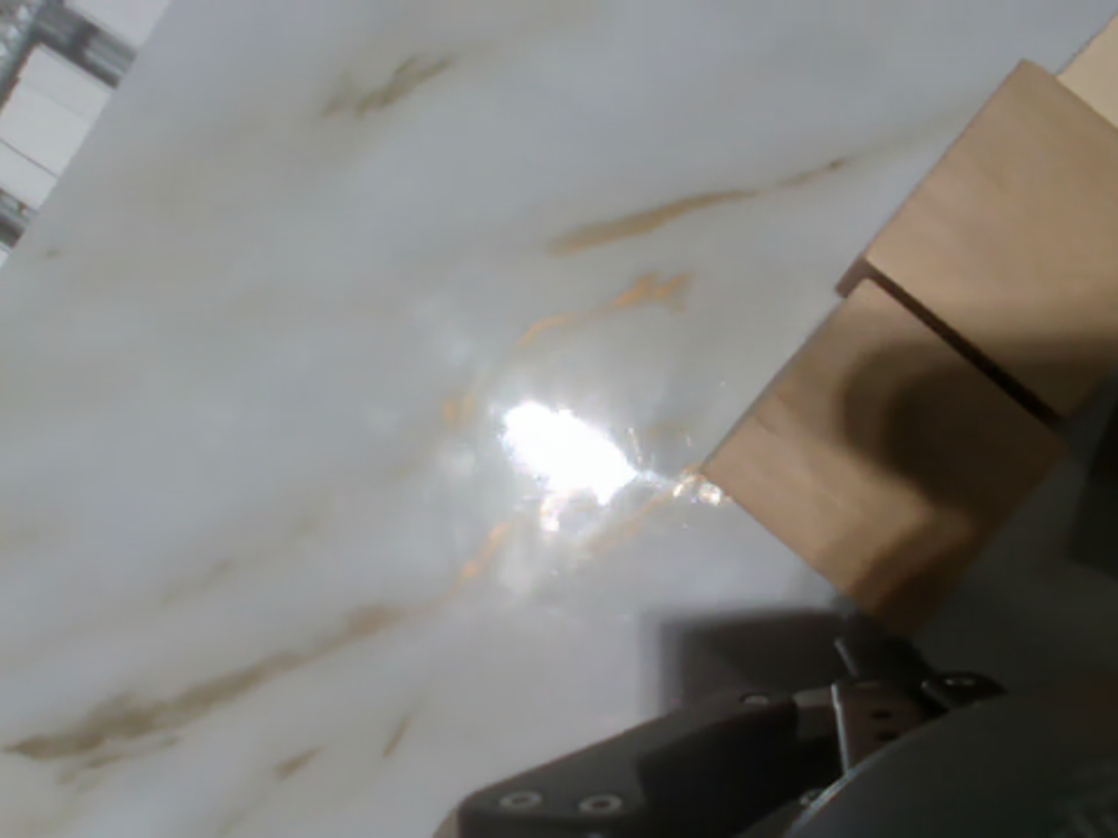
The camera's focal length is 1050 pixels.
The real-world width of the block seen at [883, 455] is close to 49 millimeters.
